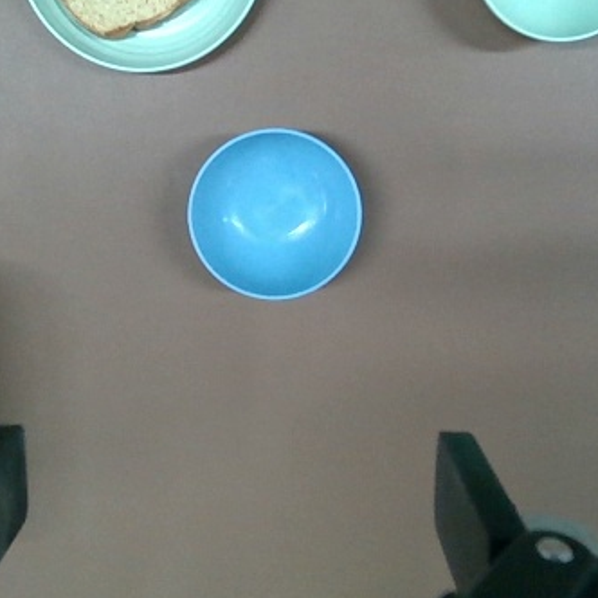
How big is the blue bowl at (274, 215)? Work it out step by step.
Real size ≈ 13.7 cm
Edge pixels: (188, 214), (362, 214)
Size in the image = 362 - 188 = 174 px
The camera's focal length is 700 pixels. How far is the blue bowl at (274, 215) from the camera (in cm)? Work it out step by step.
Distance from the camera = focal length · real size / size in the image = 700 · 13.7 / 174 = 55.1 cm
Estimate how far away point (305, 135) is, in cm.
53.3
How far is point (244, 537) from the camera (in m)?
0.645
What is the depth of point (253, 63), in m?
0.579
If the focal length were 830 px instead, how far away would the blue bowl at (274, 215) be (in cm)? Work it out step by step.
Distance from the camera = focal length · real size / size in the image = 830 · 13.7 / 174 = 65.4 cm
